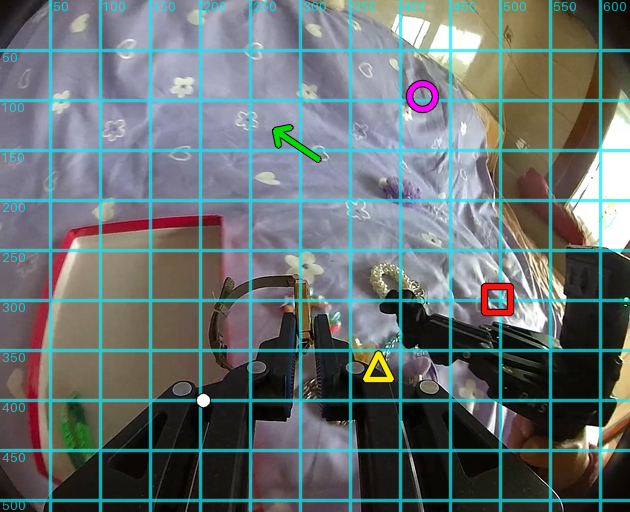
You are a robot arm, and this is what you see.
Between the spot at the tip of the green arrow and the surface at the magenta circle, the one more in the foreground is the spot at the tip of the green arrow.
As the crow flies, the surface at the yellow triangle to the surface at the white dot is 19.4 cm.
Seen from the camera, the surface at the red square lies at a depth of 33.3 cm.
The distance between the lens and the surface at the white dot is 6.6 cm.
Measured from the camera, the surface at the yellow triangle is 21.6 cm away.
